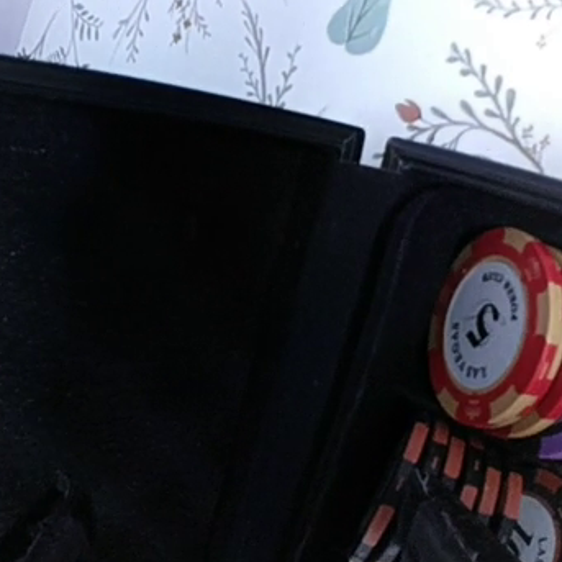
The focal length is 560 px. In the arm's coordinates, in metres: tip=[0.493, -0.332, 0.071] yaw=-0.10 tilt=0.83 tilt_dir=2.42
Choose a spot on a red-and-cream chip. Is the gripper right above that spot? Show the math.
Red-and-cream chip: at (512, 330)
Where the gripper would land: (329, 458)
Gap right in the picture: about 0.037 m
Gap up in the picture: about 0.032 m
Picture right, in the arm's axes = (cos(yaw), sin(yaw)) = (cos(-0.10), sin(-0.10)) = (0.995, -0.100)
Picture up, in the arm's axes = (-sin(yaw), cos(yaw)) = (0.100, 0.995)
Move = gap right * picture right + gap up * picture up = 0.037 * (0.995, -0.100) + 0.032 * (0.100, 0.995) = (0.040, 0.028) m
Target = tip + move = (0.493, -0.332) + (0.040, 0.028) = (0.533, -0.304) m
Length of the move = sqrt(0.040^2 + 0.028^2) = 0.049 m
Lined up (within 0.02 m)? 0.049 >= 0.02, so no
